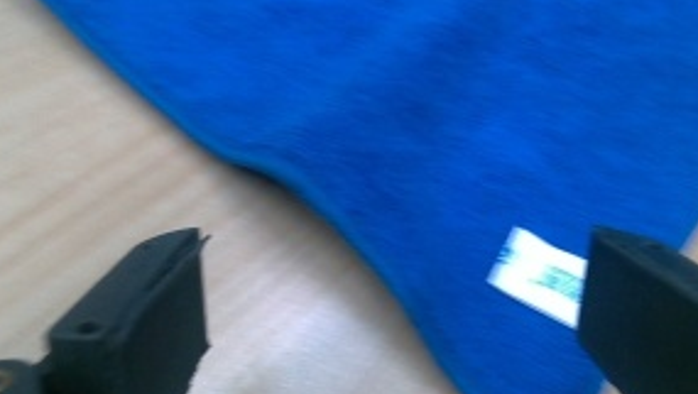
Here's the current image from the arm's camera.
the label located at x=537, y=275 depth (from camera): 14.8 centimetres
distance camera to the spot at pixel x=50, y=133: 16.8 centimetres
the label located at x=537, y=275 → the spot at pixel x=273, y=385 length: 7.8 centimetres
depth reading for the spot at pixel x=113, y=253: 14.7 centimetres
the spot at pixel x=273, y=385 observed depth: 13.0 centimetres
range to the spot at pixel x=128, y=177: 16.1 centimetres
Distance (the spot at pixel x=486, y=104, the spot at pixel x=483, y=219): 4.6 centimetres
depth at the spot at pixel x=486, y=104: 18.1 centimetres
